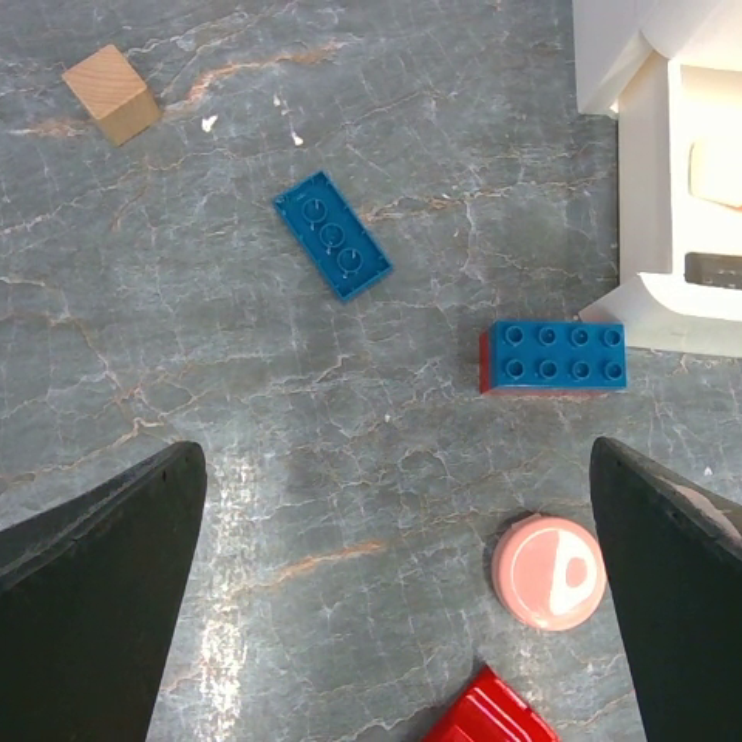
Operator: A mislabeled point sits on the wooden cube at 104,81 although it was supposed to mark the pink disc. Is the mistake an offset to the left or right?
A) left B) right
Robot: A) left
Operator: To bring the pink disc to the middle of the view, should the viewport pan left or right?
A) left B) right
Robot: B) right
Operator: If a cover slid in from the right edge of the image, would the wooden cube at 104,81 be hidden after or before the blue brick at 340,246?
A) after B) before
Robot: A) after
